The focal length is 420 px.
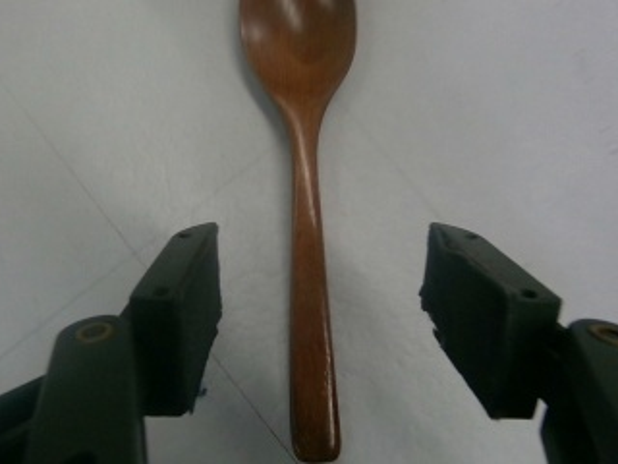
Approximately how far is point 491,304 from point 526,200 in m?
0.10

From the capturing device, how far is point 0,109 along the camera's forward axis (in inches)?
5.64

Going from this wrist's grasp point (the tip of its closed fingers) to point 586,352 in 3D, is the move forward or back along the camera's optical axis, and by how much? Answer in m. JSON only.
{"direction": "back", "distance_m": 0.049}

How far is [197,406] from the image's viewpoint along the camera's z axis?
140 mm

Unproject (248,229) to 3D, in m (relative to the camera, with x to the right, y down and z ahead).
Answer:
(-0.022, -0.001, 0.148)

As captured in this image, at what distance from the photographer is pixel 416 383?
0.487 ft

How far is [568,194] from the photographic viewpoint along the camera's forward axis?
0.16 meters

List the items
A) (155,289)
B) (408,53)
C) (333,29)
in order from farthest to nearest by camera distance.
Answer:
1. (408,53)
2. (333,29)
3. (155,289)

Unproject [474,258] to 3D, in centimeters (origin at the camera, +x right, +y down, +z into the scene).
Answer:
(3.2, 0.5, 8.3)

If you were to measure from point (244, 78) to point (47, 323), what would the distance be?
0.363 ft

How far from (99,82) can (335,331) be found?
123 mm

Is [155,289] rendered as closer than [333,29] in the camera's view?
Yes

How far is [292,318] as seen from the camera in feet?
0.46

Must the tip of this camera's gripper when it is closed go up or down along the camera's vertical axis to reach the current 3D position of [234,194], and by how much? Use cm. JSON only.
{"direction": "up", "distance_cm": 2.0}

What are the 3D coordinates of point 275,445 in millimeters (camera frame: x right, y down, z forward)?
(-12, 72, 141)

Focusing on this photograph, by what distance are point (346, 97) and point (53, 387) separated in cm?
13.4

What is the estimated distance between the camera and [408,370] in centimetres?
14.9

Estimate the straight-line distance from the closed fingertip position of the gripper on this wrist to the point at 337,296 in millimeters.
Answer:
40

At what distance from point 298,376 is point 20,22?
16.1 cm

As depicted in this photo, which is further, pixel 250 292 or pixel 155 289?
pixel 250 292

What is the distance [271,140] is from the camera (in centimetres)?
15.2

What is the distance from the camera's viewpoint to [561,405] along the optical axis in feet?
0.22

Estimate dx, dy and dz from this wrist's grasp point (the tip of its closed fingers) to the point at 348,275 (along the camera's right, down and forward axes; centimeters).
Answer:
(1.1, 0.9, 3.7)

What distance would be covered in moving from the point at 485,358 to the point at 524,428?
97 millimetres

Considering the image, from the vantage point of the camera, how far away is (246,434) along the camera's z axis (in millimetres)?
141

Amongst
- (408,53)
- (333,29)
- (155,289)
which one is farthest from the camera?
(408,53)

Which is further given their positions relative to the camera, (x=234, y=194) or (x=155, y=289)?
(x=234, y=194)
